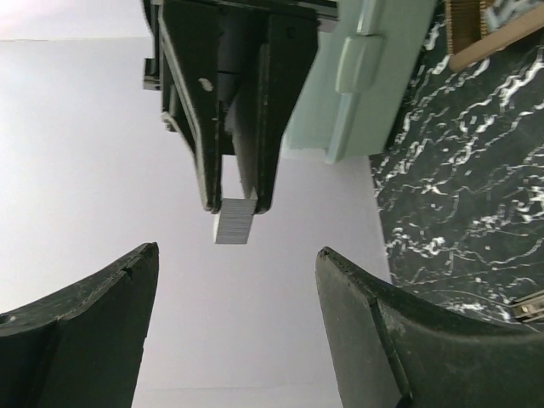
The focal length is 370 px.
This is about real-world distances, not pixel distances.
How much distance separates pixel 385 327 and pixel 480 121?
491mm

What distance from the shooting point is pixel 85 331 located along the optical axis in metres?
0.076

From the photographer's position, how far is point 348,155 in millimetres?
733

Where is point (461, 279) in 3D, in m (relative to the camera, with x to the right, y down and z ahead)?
(0.267, 0.107, 0.541)

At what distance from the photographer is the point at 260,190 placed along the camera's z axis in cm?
13.4

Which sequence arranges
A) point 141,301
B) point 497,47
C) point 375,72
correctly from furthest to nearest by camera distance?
1. point 375,72
2. point 497,47
3. point 141,301

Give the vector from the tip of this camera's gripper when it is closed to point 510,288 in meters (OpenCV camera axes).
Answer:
(0.296, 0.081, 0.306)

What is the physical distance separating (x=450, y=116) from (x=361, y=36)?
0.173 meters

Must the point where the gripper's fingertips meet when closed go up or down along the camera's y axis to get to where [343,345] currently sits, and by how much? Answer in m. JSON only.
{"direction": "down", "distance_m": 0.023}

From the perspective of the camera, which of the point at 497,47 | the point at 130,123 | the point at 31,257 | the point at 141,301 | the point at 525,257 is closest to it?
the point at 141,301

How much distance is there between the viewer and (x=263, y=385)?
67.0 centimetres

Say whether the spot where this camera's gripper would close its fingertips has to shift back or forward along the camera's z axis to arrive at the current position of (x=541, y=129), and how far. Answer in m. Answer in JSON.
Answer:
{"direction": "forward", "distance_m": 0.255}

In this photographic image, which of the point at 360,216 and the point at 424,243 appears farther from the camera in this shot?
the point at 360,216

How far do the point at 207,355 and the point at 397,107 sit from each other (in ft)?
1.864

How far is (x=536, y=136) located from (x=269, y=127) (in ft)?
1.289

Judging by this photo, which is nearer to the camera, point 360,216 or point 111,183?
point 111,183

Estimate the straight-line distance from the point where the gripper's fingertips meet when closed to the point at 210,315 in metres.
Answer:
0.590

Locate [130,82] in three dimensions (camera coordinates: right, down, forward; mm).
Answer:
(-330, -282, 830)

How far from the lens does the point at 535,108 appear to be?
40.9 cm

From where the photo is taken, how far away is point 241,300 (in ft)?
2.337

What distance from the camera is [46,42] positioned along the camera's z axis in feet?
2.740

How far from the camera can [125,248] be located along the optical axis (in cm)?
71.4

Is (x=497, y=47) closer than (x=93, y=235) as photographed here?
Yes

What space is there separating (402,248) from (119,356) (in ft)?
2.208

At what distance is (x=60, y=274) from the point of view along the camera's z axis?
680 millimetres

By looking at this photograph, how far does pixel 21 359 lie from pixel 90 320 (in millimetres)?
26

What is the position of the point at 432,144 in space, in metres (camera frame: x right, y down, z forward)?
(0.249, -0.092, 0.596)
